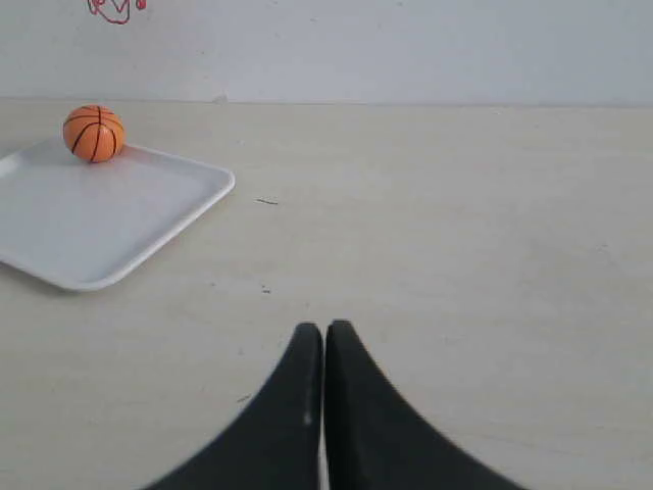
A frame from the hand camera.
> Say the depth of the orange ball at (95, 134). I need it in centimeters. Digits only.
51.9
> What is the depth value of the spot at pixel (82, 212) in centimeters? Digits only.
47.4
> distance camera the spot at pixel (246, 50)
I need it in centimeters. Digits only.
65.3
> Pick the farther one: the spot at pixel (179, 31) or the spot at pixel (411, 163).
spot at pixel (179, 31)
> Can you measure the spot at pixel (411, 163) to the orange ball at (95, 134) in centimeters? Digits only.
33.1
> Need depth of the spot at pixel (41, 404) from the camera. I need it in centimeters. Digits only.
30.6
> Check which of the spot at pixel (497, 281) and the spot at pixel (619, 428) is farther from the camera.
spot at pixel (497, 281)
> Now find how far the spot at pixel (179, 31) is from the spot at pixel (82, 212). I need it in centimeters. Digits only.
29.3
